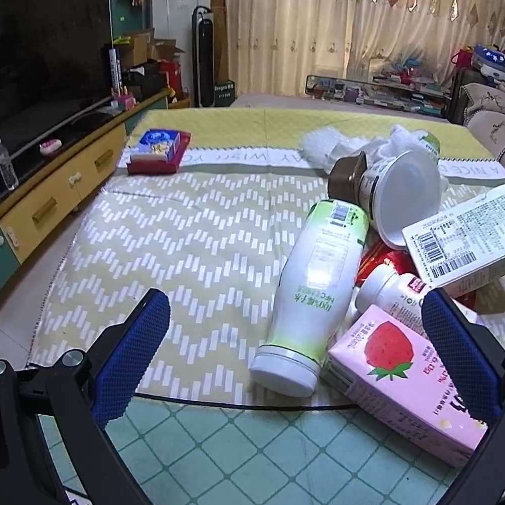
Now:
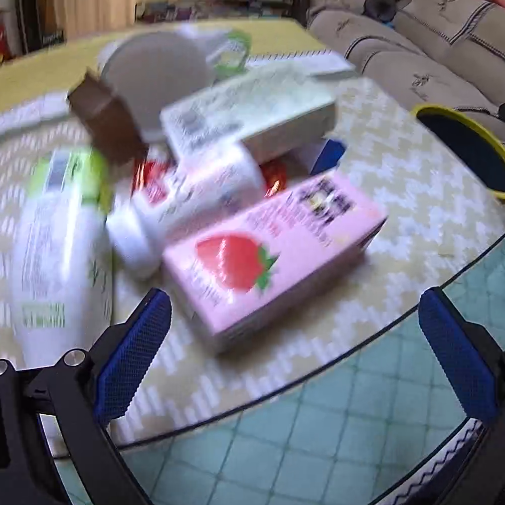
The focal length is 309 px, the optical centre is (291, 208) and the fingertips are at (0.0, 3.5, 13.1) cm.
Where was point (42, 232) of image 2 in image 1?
[323, 249]
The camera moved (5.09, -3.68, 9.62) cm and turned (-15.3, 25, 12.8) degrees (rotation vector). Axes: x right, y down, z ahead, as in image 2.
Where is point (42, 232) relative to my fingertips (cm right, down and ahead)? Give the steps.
Match in image 1: (323, 249)
Lens distortion: too large to triangulate
Estimated depth: about 12.0 cm
Right of the camera: about -12.8 cm
Down from the camera: about 1.2 cm
From the fingertips = (right, down, depth) - fingertips = (-12.8, 1.2, 12.0) - (0.0, 3.5, 13.1) = (-12.8, -2.3, -1.1) cm
Would the fingertips close on that exact spot? no
